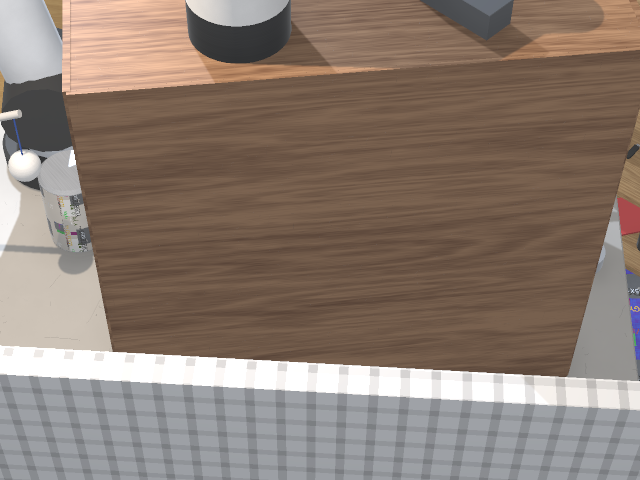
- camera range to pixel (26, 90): 5.0 ft
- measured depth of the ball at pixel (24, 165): 4.5 ft
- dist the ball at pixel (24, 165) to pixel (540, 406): 2.6 ft
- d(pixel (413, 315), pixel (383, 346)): 0.2 ft
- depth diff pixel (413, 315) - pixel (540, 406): 2.0 ft
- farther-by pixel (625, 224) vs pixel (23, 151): 4.3 ft
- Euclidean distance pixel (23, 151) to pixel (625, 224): 5.3 ft
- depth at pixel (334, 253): 4.1 ft
